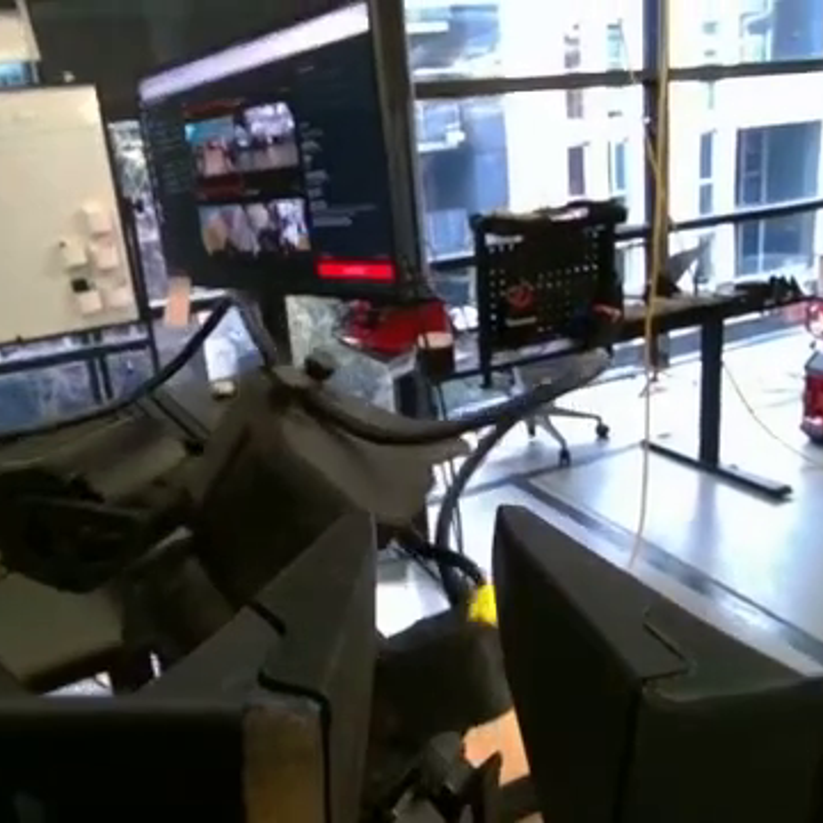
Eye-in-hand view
**Quick one: in the hand's frame, is the yellow tag at pixel (474,616) up or down from the tool line, and how far? (in centimeters) Format: JSON Positive means down.**
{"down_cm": 10.1}

**How much left-right adjustment before the fingers are lined up with the yellow tag at pixel (474,616)? (in centimeters) Format: JSON Count right as positive.**
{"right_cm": 2.7}

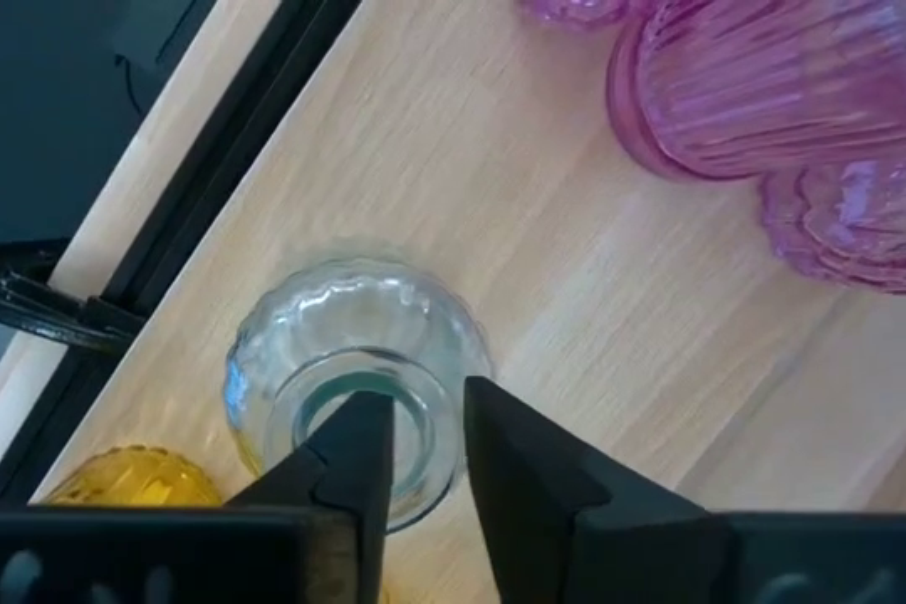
**Quick one: in the hand's frame, is the pink vase at pixel (764,84) up or down from the tool line, and how far? (in centimeters) Format: JSON Count down as positive.**
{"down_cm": -6.1}

**How much left-right adjustment before the fingers are lined up with the pink vase at pixel (764,84)? (in centimeters) Format: JSON Count right as positive.**
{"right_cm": 7.5}

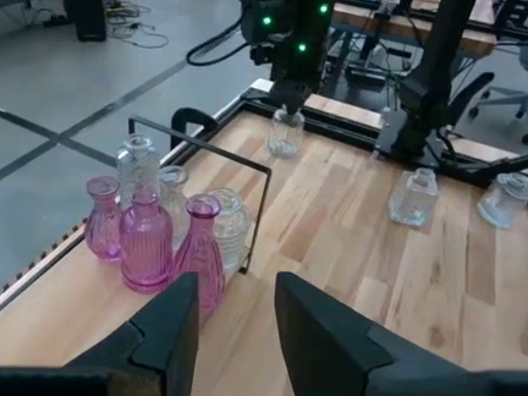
**How much left-right adjustment before the fingers are lined up with the pink vase at pixel (146,223)? (in centimeters) Format: JSON Use signs: + is right.**
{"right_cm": -7.6}

